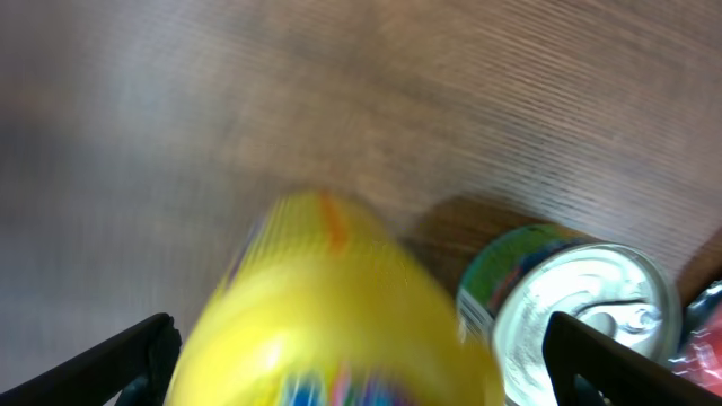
- Of pixel x=68, y=388 and pixel x=38, y=221, which sits deeper in the scene? Tell me briefly.
- Out of pixel x=68, y=388 and pixel x=38, y=221, the one further from the camera is pixel x=38, y=221.
- Pixel x=159, y=62 from pixel x=68, y=388, distance? Tell me briefly.
- Pixel x=159, y=62 and pixel x=68, y=388 are 10.3cm apart.
- Need depth of pixel x=651, y=290 from the camera. Tell me briefly.
- Pixel x=651, y=290 has a depth from the camera of 13.7cm.
- How much is the distance from pixel x=84, y=310 to pixel x=67, y=155? Tell me briefly.
- Straight-line distance, pixel x=84, y=310 to pixel x=67, y=155: 5.8cm.
- Work out how far pixel x=102, y=324 is from the camera's viewpoint. Tell me briefly.
- The camera is separated from pixel x=102, y=324 by 13.9cm.
- Q: distance between pixel x=651, y=290 and pixel x=102, y=324? Tell me briefly.
- Between pixel x=651, y=290 and pixel x=102, y=324, the distance is 21.0cm.
- At what distance from the camera does pixel x=67, y=155 appear? Tell me briefly.
- Relative to the camera, pixel x=67, y=155 sits at a depth of 12.5cm.
